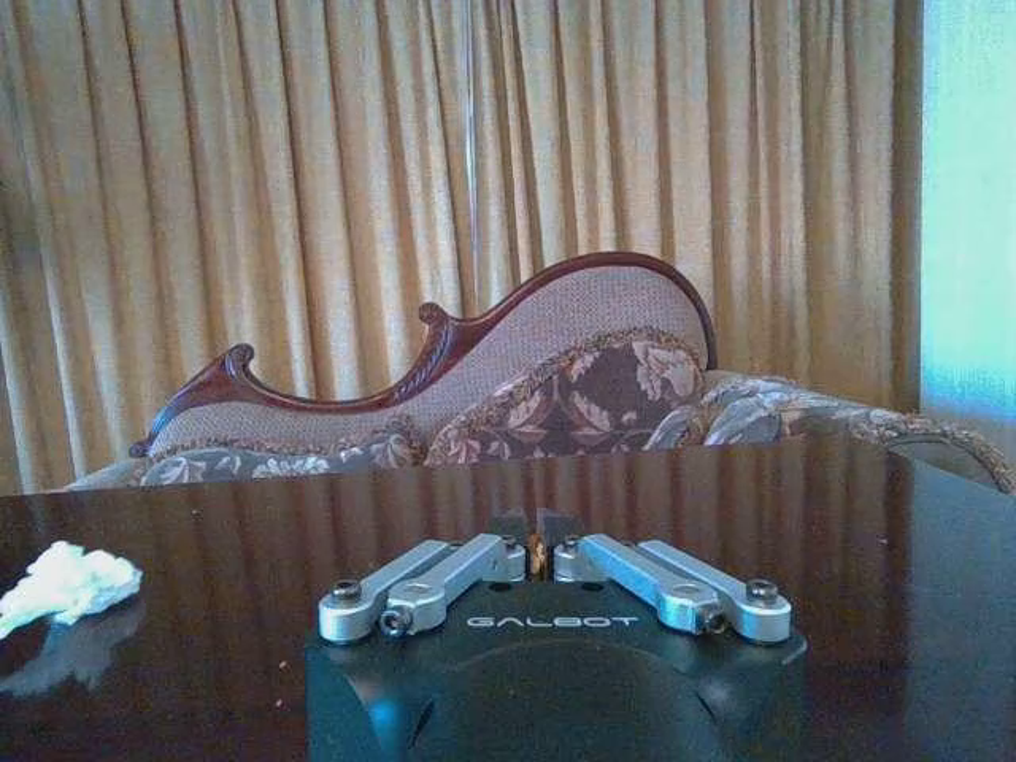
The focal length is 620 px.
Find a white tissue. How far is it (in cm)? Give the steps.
Pixel: (72, 583)
Endpoints: (46, 549), (76, 619)
Apparent span = √((76 - 46)² + (619 - 549)²) = 76 px
True span ≈ 4.4 cm
Depth = focal length · true span / apparent span = 620 · 4.4 / 76 = 35.9 cm
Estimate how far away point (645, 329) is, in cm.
156.1
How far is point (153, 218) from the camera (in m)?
2.225
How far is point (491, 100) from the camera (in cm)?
220.1
